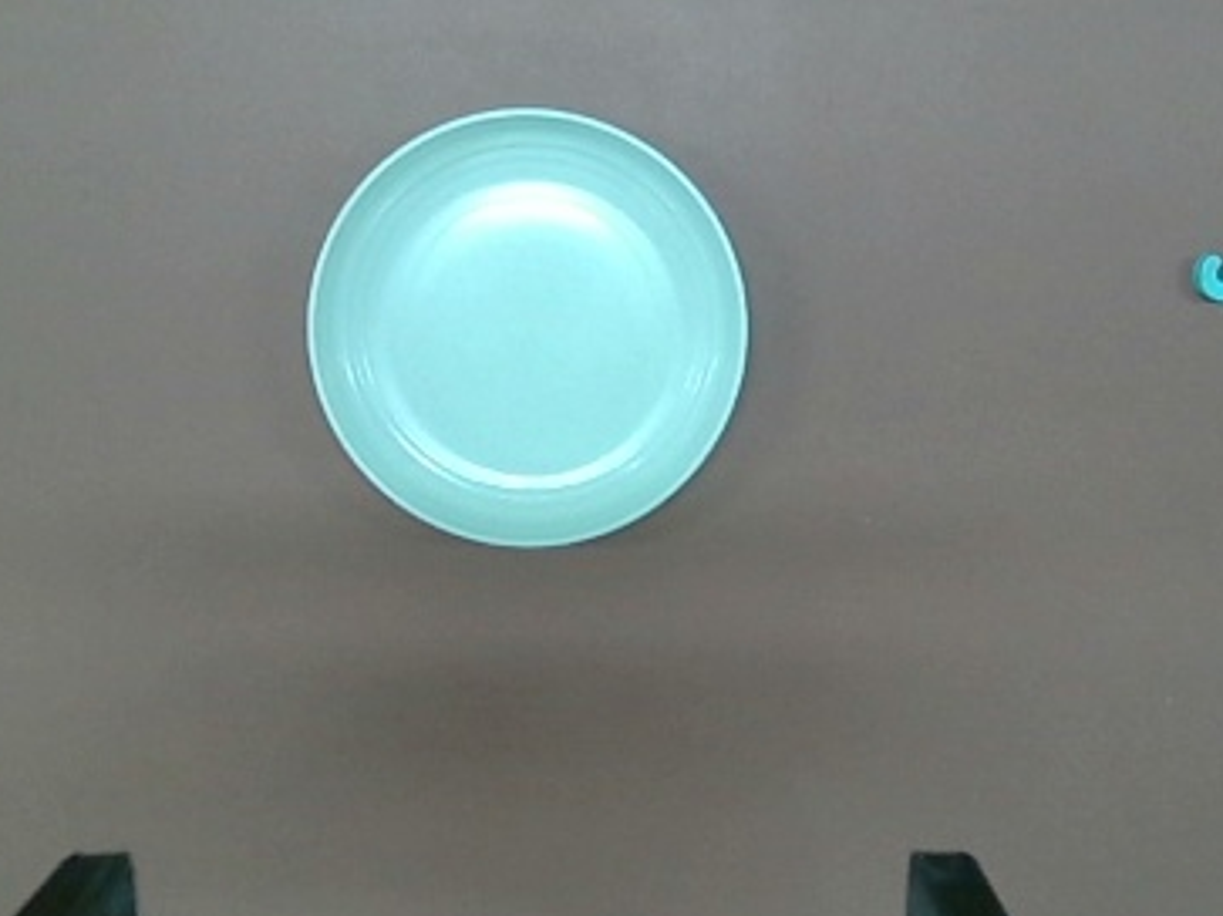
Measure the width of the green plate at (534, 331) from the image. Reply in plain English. I'd estimate 7.8 inches.
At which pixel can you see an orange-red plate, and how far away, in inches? This photo doesn't show any orange-red plate.
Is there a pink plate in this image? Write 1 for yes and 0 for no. 0
